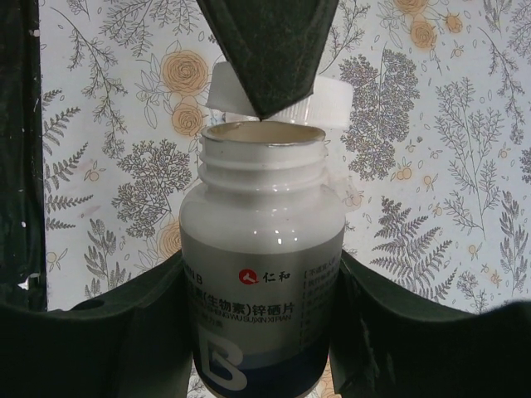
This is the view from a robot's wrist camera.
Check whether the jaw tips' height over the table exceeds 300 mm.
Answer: no
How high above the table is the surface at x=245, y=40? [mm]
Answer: 225 mm
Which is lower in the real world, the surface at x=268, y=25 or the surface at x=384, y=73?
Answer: the surface at x=384, y=73
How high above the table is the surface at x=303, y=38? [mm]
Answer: 226 mm
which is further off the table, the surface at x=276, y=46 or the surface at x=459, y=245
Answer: the surface at x=276, y=46
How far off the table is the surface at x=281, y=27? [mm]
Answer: 227 mm
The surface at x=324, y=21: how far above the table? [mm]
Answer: 227 mm
